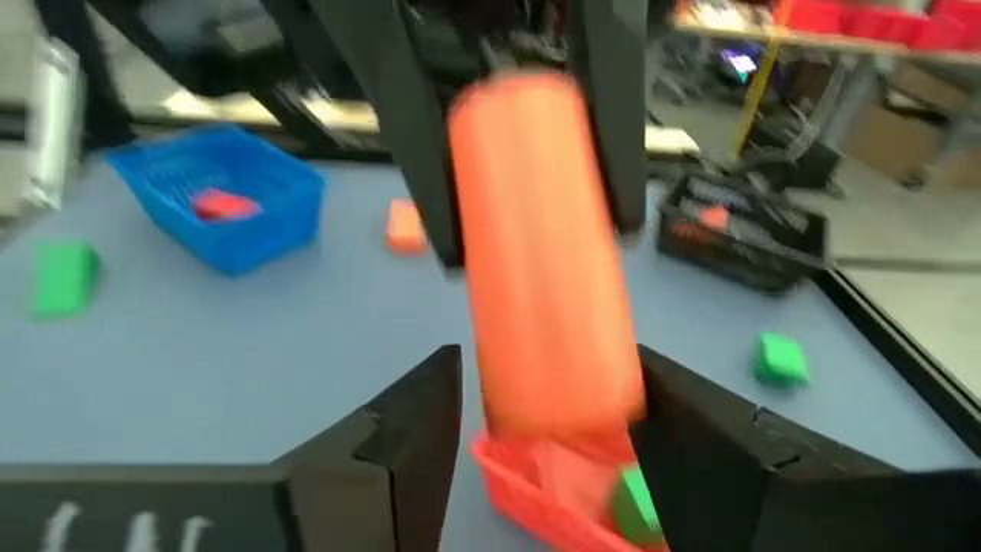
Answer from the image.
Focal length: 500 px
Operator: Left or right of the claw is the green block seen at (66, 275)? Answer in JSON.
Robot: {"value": "left"}
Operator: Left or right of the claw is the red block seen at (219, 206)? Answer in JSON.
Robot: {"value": "left"}
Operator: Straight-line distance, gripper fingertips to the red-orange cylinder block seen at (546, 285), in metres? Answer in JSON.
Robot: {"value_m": 0.029}
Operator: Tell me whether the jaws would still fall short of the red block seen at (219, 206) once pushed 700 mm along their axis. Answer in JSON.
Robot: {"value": false}
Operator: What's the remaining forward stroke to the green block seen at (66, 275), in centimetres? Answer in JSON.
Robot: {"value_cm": 23.5}
